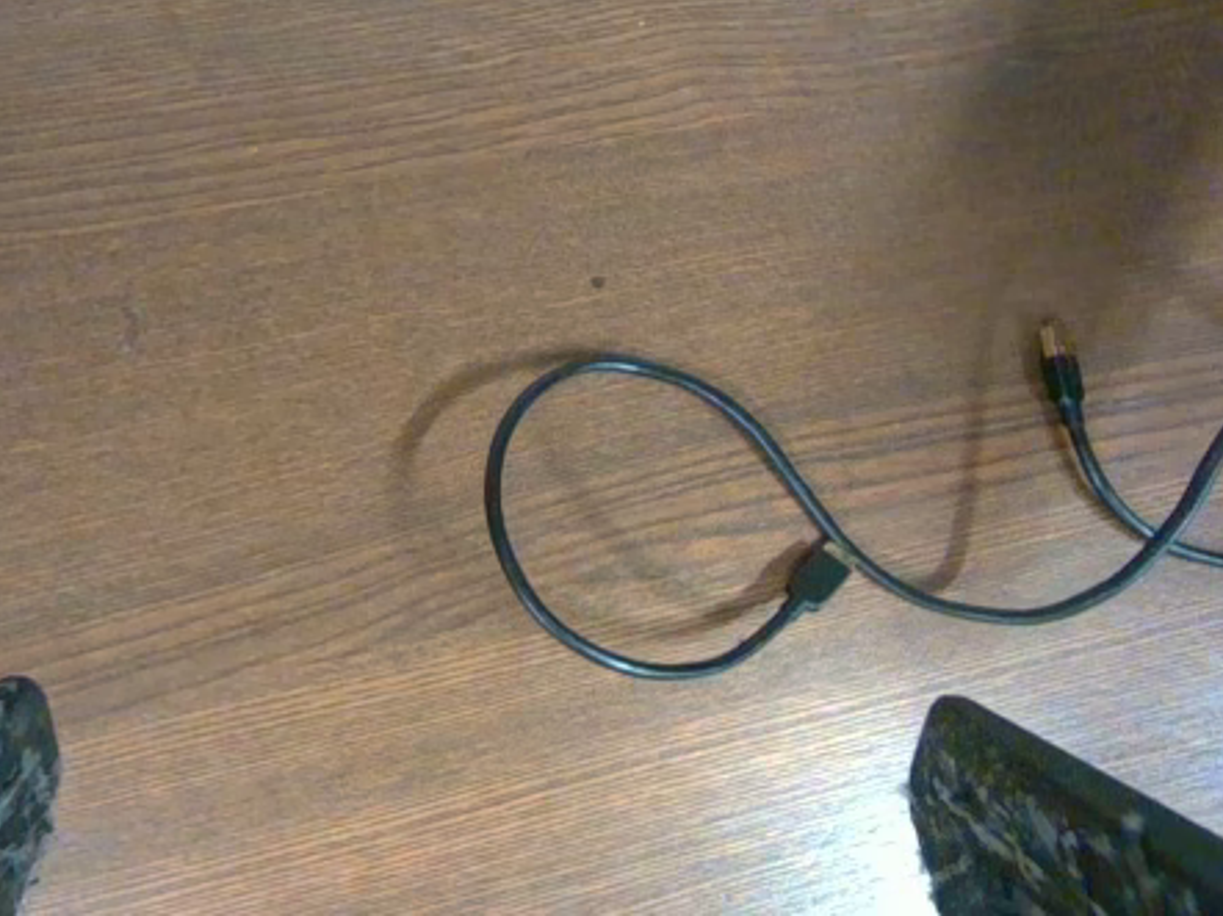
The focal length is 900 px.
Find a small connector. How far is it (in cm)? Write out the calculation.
Location: (823, 568)
Opposite edges: (792, 601), (839, 554)
Span in pixels = √((839 - 792)² + (601 - 554)²) = 66 px
Real span ≈ 2.5 cm
Depth = focal length × real span / span in pixels = 900 × 2.5 / 66 = 34.1 cm
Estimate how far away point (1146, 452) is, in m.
0.36
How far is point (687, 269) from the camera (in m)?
0.35
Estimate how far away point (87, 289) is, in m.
0.33
